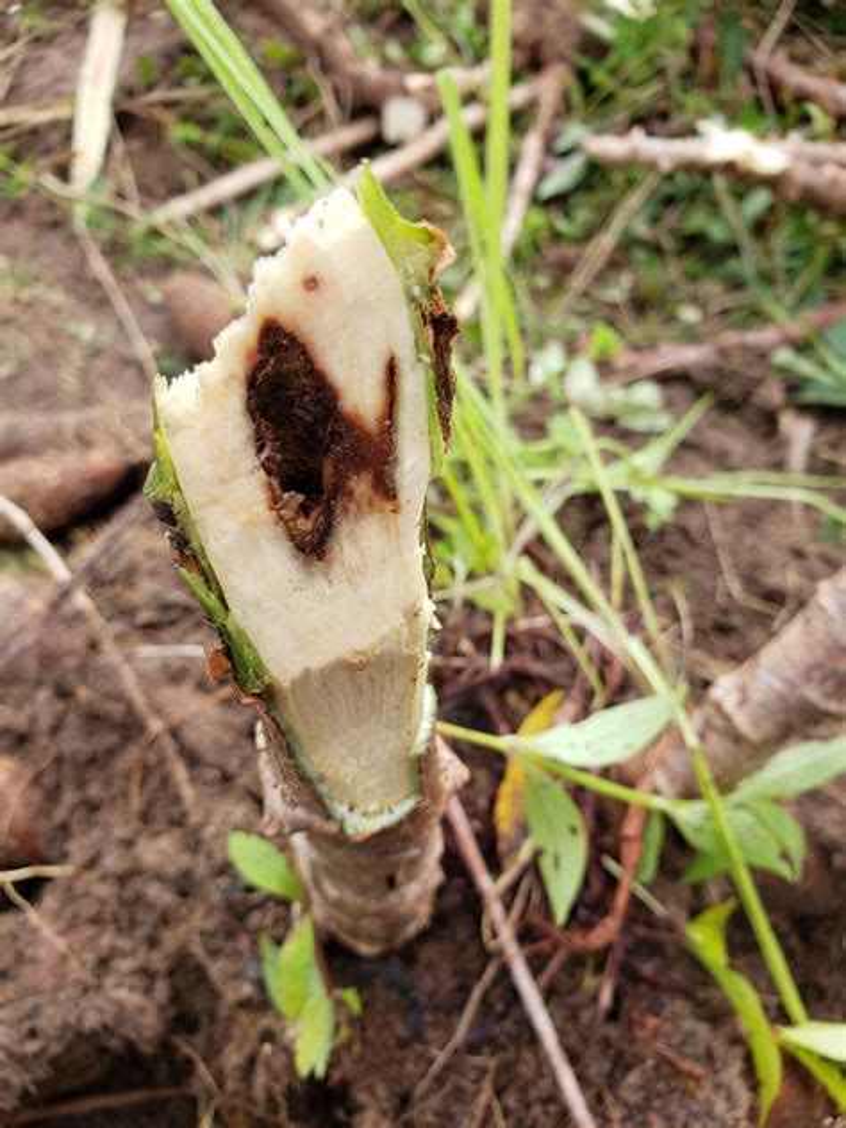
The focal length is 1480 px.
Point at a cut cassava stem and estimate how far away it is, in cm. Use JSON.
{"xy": [325, 547], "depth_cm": 22.3}
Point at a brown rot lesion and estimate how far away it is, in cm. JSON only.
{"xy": [316, 439], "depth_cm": 21.6}
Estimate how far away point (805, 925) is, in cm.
37.4
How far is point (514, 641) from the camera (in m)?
0.412
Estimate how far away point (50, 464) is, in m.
0.440
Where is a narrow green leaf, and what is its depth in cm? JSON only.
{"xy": [739, 998], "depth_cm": 32.3}
